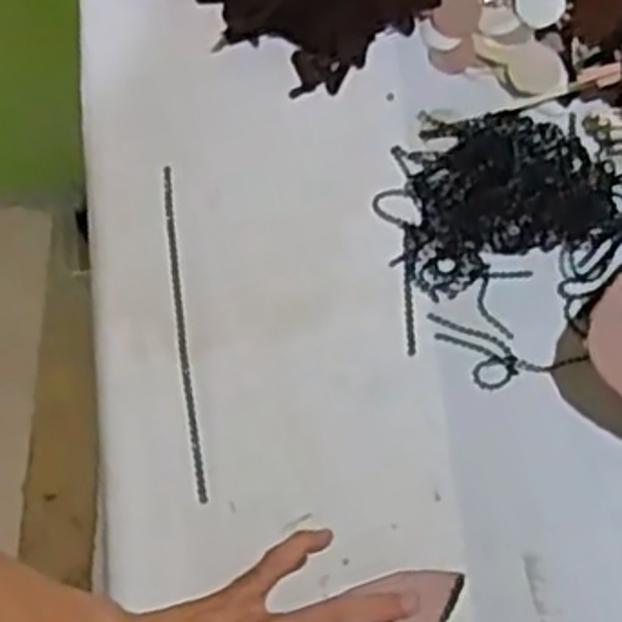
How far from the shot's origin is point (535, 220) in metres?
0.70

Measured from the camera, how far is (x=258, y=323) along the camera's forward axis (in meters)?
0.70

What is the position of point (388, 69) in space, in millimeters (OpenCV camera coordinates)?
(58, -177, 772)

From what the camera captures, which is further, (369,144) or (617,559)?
(369,144)

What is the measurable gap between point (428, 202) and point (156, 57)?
0.767 feet

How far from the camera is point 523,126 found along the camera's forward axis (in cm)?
73.8

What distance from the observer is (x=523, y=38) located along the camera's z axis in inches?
30.34

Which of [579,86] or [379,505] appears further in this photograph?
[579,86]

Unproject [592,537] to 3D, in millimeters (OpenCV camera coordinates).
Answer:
(175, 141, 631)

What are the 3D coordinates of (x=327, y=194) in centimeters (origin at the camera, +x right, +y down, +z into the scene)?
(1.2, -8.1, 73.0)

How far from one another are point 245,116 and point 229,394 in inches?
8.34

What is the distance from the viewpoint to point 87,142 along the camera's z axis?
0.75 metres

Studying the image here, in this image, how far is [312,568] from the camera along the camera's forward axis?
2.050 feet

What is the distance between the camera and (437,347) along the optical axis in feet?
2.25

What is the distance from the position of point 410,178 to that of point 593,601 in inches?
12.20

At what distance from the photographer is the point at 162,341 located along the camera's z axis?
2.261ft

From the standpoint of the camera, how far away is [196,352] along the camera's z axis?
685mm

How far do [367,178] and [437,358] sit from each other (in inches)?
5.56

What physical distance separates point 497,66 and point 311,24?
14.1 centimetres

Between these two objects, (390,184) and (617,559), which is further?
(390,184)

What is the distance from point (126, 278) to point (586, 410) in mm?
316
